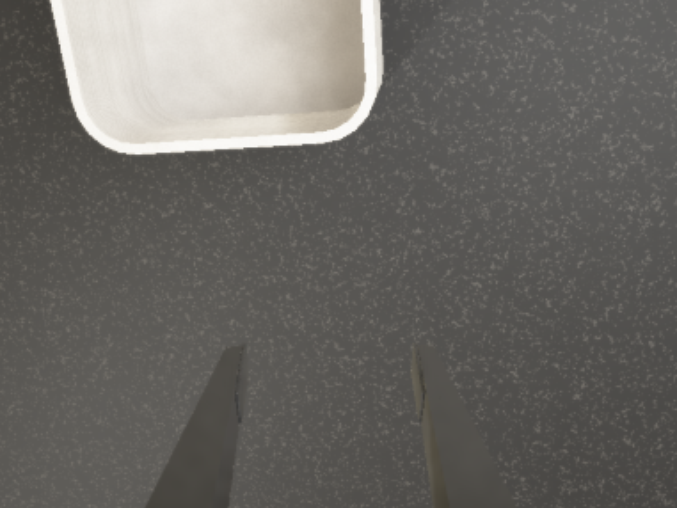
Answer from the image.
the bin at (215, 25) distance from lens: 275mm
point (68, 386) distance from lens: 351mm
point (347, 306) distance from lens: 318mm
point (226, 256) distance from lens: 315mm
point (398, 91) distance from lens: 280mm
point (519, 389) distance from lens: 324mm
